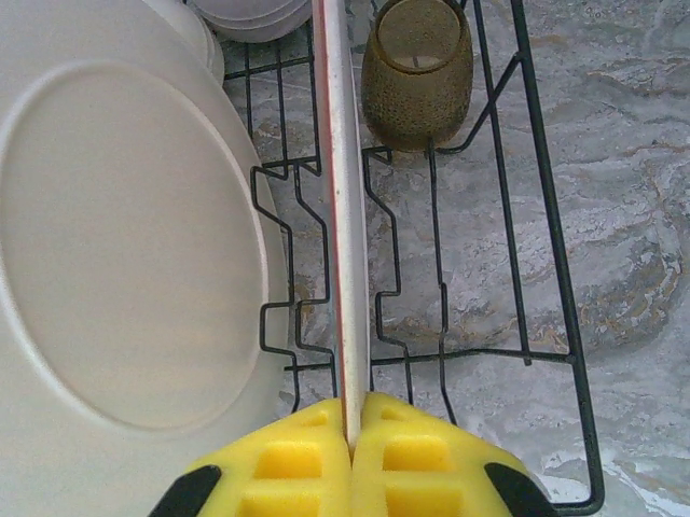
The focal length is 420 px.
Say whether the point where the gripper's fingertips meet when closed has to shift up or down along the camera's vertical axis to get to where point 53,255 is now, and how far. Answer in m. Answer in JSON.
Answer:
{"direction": "up", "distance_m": 0.036}

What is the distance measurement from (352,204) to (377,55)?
18.2 cm

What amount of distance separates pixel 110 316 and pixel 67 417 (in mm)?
37

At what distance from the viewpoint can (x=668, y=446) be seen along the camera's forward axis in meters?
0.265

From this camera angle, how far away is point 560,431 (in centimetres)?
27.7

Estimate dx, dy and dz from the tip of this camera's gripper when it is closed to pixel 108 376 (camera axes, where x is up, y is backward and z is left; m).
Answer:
(-0.007, -0.057, 0.087)

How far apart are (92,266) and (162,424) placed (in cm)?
7.0

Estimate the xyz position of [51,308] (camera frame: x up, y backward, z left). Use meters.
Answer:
(-0.016, -0.134, 0.095)

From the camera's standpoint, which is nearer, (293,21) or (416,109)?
(416,109)

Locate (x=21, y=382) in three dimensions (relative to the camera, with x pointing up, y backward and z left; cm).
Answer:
(-3.6, -12.2, 9.5)

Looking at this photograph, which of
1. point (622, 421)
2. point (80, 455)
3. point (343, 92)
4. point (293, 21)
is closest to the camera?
point (343, 92)

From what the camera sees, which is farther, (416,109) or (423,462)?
(416,109)

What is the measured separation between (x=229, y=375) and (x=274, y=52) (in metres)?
0.260

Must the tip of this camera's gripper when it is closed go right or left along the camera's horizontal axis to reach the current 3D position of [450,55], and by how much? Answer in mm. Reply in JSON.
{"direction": "right", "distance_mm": 52}

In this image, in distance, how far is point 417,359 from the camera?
0.277 m

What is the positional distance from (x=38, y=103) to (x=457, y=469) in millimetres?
167

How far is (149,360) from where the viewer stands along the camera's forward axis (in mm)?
171

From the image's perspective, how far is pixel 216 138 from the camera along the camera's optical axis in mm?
250

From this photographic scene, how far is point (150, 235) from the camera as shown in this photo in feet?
0.607

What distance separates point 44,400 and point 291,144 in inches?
9.91

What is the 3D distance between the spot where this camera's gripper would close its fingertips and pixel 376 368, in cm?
21.4

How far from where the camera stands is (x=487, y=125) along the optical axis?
0.309 metres

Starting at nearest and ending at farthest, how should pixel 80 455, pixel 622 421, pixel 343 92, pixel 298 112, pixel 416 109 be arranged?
pixel 343 92, pixel 80 455, pixel 416 109, pixel 622 421, pixel 298 112

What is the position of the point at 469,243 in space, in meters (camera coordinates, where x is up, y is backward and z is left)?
(0.011, -0.301, -0.088)

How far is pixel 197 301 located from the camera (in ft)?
0.685

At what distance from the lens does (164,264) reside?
19.0 centimetres

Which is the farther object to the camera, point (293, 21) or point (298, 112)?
point (298, 112)
